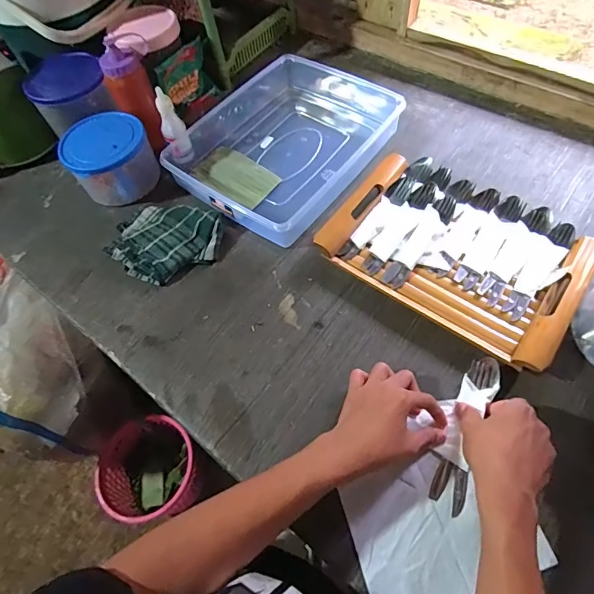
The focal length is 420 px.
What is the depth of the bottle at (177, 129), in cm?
73.6
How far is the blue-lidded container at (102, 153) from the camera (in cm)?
73.3
